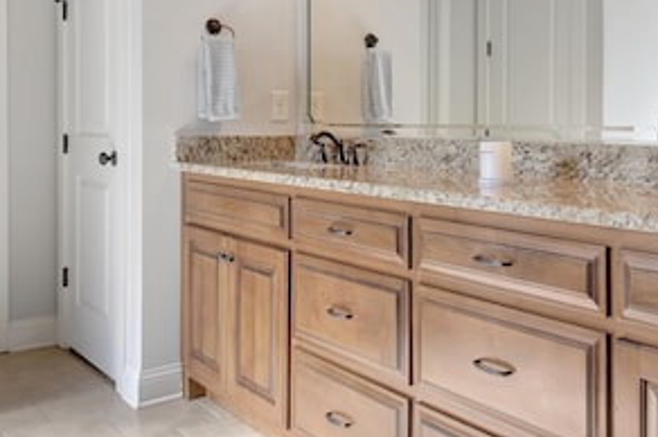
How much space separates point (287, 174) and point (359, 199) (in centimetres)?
42

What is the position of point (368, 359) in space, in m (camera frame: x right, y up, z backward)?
(0.10, -0.35, -2.05)

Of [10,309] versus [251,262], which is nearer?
[251,262]

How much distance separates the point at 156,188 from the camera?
9.79 feet

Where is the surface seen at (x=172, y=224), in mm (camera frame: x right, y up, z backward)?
(-577, -17, -3032)

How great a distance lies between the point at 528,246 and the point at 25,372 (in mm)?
2567

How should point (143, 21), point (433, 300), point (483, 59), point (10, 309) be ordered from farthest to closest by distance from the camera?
point (10, 309), point (143, 21), point (483, 59), point (433, 300)

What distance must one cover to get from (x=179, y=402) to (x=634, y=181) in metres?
1.86

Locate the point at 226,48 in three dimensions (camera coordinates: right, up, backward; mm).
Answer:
(-379, 638, -2990)

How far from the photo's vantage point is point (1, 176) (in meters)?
3.67

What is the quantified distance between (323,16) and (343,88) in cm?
31

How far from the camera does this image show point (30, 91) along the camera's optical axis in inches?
147

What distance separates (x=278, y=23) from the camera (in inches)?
127

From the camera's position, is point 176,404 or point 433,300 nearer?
point 433,300

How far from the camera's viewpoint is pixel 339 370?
7.12 ft

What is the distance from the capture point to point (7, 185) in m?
3.69

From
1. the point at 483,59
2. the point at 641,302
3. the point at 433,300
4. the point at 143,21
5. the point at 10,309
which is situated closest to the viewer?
the point at 641,302

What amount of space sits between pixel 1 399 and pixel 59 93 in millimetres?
1390

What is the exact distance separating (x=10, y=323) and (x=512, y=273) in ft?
9.32

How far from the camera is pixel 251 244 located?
255cm

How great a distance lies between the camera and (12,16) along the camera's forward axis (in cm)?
366

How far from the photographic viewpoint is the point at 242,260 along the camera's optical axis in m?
2.60
